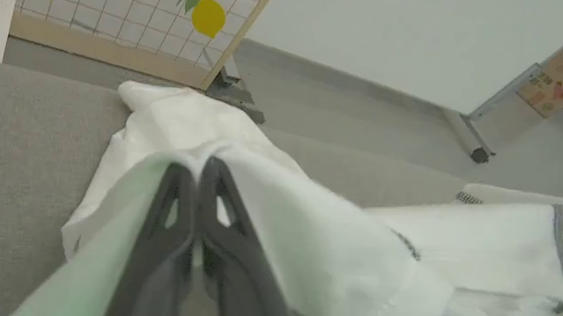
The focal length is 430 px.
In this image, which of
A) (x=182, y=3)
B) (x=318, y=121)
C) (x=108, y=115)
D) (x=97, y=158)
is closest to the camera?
(x=97, y=158)

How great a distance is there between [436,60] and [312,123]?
504mm

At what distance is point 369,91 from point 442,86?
244 mm

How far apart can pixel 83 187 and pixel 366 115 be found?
1346mm

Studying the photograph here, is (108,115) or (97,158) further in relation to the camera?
(108,115)

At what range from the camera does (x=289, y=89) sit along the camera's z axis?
1361 mm

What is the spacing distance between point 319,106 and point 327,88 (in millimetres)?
125

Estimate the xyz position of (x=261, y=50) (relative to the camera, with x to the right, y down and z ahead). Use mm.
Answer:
(-65, -348, 1387)

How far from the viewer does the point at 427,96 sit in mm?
1720

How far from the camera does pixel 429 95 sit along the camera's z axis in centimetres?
170.3

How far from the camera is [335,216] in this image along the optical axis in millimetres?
132

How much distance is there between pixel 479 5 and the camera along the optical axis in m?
1.352

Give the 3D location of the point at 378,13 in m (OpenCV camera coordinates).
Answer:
(0.269, -0.413, 1.287)

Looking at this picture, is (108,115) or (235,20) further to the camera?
(235,20)

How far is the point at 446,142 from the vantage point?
1.827 metres

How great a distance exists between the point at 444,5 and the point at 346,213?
4.388ft

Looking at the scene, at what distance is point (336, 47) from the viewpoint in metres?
1.366

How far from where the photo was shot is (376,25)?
1330mm

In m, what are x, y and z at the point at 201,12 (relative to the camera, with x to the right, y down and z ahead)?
(-0.166, -0.308, 0.882)

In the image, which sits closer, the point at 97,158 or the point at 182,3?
the point at 97,158

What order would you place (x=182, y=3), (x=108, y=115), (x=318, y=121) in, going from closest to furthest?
(x=108, y=115) → (x=182, y=3) → (x=318, y=121)

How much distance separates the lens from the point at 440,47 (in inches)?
58.02

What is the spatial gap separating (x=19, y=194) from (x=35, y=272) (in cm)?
5.7
